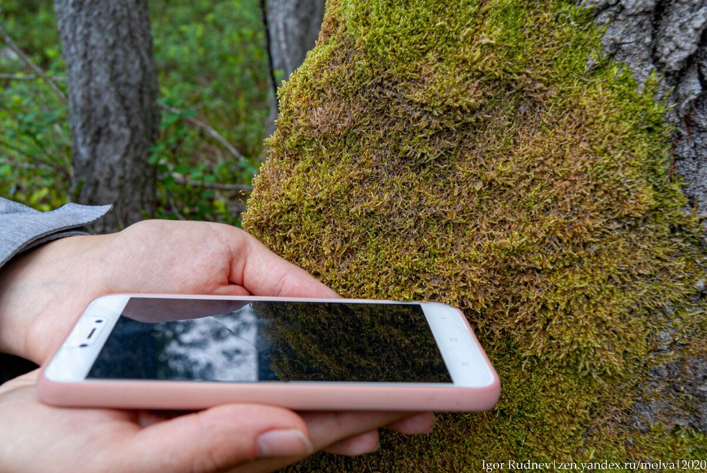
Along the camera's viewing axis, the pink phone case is 0.165m out.
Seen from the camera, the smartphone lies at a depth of 0.183m.
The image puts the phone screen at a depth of 0.189m.
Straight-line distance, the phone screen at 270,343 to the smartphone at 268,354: 0.007m.
